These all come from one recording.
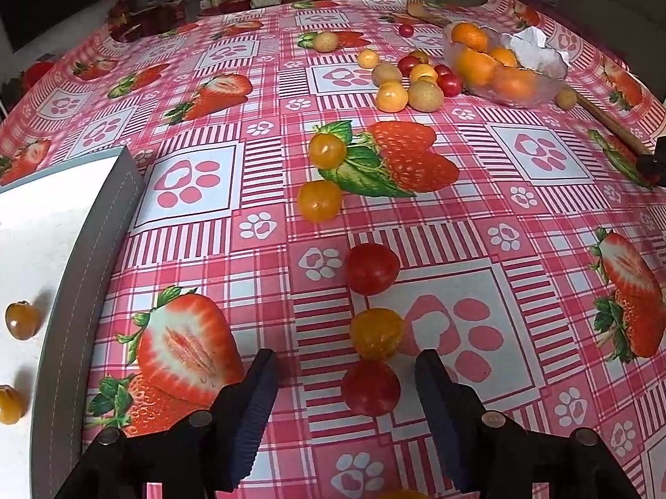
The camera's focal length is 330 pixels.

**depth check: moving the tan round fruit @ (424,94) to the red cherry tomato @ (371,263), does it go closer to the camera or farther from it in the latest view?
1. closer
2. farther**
1

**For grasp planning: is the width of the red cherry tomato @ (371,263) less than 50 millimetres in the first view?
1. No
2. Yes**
2

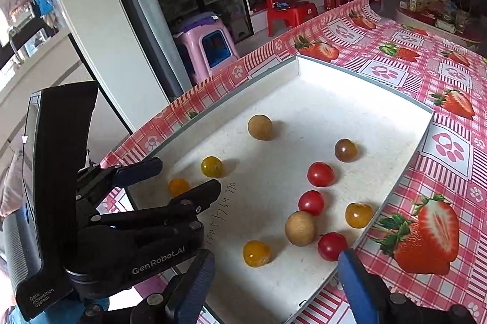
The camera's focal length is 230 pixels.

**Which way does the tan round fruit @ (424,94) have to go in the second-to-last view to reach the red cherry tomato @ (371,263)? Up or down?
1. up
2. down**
2

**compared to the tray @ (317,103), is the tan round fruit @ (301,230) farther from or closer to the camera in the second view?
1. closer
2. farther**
1

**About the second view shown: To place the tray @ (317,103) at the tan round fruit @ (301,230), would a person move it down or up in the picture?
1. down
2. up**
1

